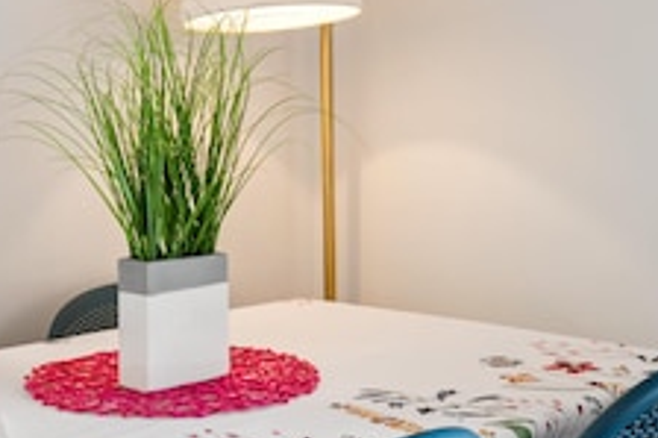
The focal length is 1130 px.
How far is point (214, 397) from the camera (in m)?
1.521
